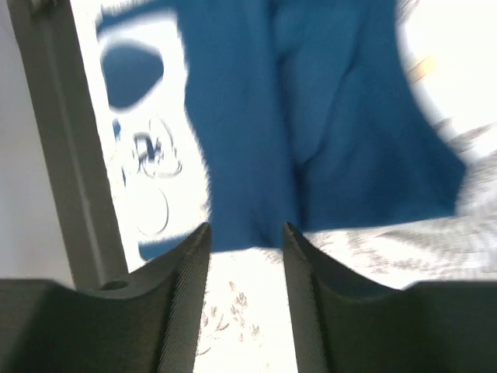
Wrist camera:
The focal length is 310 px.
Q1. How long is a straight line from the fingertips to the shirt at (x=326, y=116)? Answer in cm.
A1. 10.4

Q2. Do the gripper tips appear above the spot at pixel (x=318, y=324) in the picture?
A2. yes

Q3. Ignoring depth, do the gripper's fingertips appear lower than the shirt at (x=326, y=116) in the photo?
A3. yes

